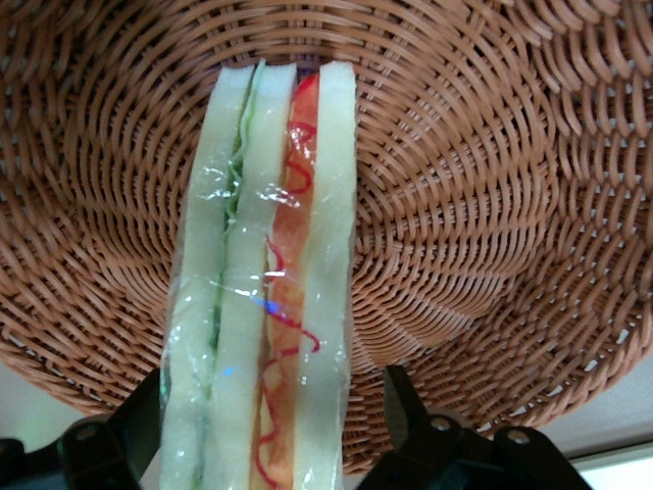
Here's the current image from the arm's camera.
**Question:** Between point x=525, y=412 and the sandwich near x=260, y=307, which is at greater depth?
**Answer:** point x=525, y=412

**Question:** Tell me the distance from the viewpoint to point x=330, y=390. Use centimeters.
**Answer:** Roughly 11.4 cm from the viewpoint.

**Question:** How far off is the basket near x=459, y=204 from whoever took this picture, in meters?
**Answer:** Approximately 0.166 m.

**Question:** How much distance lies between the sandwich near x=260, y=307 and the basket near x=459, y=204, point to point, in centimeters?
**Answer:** Roughly 9.8 cm in a straight line.

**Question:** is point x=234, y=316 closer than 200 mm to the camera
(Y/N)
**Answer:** Y

